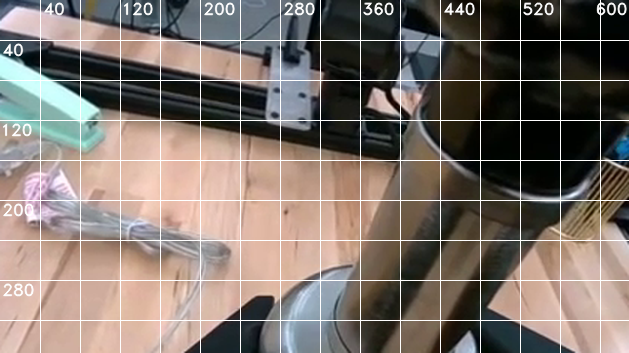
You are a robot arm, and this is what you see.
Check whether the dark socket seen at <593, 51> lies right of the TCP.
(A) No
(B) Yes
B
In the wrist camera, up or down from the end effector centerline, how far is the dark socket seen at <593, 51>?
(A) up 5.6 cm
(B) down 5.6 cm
A
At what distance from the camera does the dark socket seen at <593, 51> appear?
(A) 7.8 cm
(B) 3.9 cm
B
